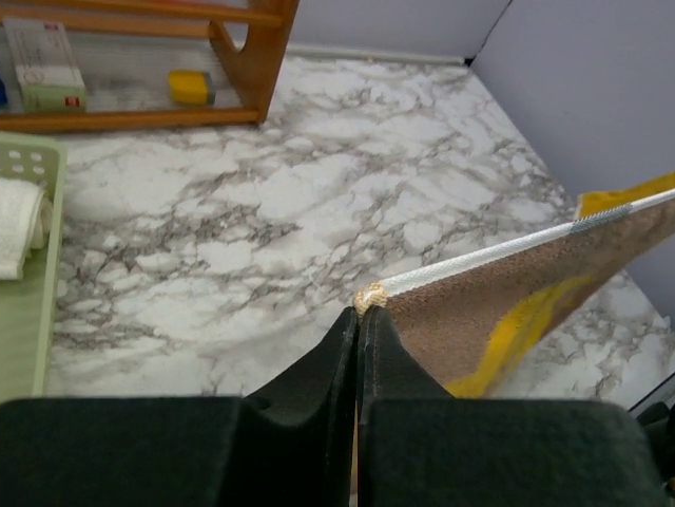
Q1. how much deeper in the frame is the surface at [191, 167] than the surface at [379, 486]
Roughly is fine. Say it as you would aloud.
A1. Fifty-three centimetres

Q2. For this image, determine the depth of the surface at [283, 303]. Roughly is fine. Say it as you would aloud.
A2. Fifty centimetres

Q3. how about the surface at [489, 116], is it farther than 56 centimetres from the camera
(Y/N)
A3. Y

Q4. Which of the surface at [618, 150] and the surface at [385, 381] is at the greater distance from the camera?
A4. The surface at [618, 150]

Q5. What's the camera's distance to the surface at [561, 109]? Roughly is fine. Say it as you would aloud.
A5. Eighty-five centimetres

